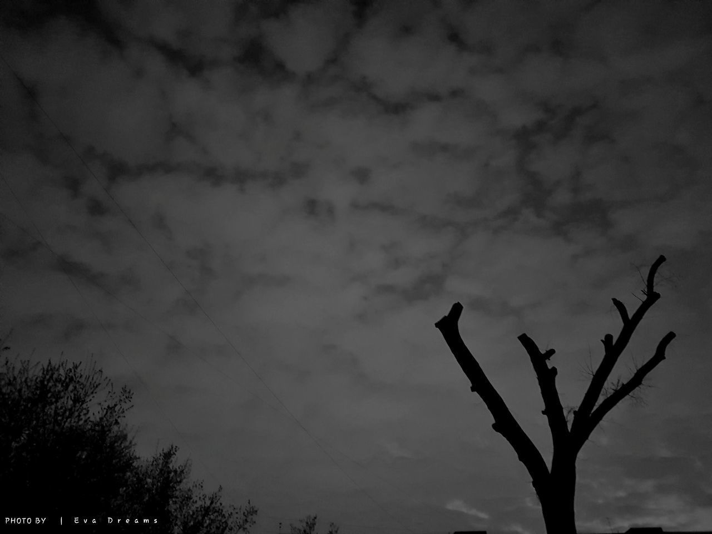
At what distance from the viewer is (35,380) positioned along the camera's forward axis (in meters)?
23.4

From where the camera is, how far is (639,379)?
21.8 feet

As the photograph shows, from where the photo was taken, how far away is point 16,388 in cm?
2303

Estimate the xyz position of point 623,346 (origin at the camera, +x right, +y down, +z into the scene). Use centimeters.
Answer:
(456, 135, 659)

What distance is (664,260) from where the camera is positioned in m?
7.49

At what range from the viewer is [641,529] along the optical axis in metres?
6.22

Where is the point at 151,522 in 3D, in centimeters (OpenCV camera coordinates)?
(-1822, 2274, 3444)

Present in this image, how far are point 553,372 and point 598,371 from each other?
0.80 meters

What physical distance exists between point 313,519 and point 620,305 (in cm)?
6800

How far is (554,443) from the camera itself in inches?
230

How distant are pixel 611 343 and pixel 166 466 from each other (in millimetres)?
44531

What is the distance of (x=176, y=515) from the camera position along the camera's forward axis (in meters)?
40.5

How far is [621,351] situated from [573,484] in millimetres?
2376

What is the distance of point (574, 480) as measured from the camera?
5.60m

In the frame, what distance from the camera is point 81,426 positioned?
941 inches

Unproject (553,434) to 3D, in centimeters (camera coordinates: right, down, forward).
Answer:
(301, 254, 588)
